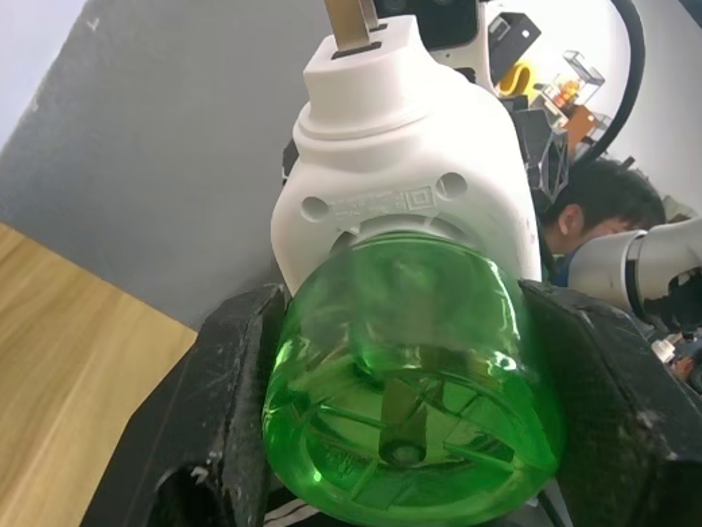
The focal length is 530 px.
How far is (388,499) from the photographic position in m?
0.08

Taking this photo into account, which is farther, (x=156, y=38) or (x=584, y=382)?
(x=156, y=38)

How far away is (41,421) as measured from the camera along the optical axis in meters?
0.37

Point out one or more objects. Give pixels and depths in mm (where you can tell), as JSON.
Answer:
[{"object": "person", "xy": [600, 204]}, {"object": "green liquid bottle", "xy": [408, 399], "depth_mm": 75}]

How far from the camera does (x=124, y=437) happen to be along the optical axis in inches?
2.47

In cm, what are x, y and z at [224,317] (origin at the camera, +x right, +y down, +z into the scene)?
(-1.9, 0.8, 8.1)

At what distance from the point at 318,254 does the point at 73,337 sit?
1.374 feet

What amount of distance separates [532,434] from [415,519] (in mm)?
24

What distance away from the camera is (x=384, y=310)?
7.9 cm

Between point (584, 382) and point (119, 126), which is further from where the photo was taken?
point (119, 126)

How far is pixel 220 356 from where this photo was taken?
72mm

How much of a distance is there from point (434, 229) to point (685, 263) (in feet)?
0.91

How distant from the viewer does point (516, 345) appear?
77 mm

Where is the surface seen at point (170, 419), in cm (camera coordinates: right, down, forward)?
(-2.1, 1.8, 6.3)

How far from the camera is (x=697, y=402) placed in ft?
0.20

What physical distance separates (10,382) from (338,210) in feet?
1.25

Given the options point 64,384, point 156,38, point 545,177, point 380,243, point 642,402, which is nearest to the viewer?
point 642,402

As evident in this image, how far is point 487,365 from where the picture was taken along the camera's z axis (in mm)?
72
